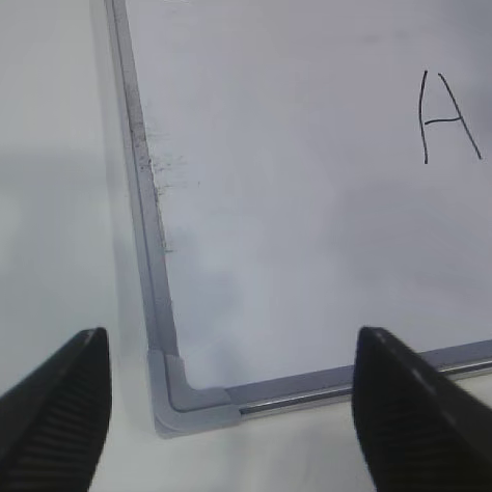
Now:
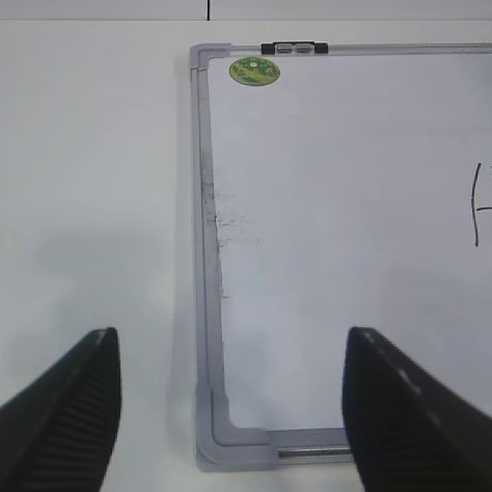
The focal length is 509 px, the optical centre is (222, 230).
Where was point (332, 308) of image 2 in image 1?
[283, 249]
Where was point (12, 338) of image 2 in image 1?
out of view
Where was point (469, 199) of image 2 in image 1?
[416, 112]
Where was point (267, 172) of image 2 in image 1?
[201, 103]
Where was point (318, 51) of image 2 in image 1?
out of view
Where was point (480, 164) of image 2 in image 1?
[426, 72]
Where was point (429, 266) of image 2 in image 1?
[379, 191]
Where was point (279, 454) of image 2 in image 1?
[241, 411]
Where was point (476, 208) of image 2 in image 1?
[424, 121]
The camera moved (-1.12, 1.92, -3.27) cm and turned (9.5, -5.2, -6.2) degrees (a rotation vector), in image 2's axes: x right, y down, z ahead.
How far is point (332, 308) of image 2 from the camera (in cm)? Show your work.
Match in image 1: (283, 249)
Lens distortion: small
Corrected for the turn = (283, 249) rotated by (-9.5, 5.2, 6.2) degrees = (325, 345)
Parallax in y = 345 - 308 = 37 px
Pixels from centre = 345 - 230 = 115 px
Depth = (focal length * move down - pixels from centre * move ahead) / parallax = (509 * 1.92 - 115 * (-3.27)) / 37 = (977.28 - (-376.05)) / 37 = 1353.33 / 37 = 36.6 cm
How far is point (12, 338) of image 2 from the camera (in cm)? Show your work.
Match in image 1: out of view, so can't triangulate
Depth by eye: about 34.7 cm
